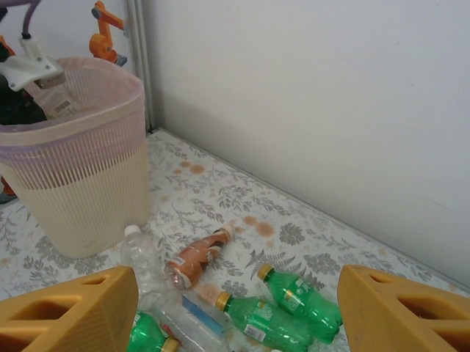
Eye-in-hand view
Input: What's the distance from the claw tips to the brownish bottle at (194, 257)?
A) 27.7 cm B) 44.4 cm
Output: B)
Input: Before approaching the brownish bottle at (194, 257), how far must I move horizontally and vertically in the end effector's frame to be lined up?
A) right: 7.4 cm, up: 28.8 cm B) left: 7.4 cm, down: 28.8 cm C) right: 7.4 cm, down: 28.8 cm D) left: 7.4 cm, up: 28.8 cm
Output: B)
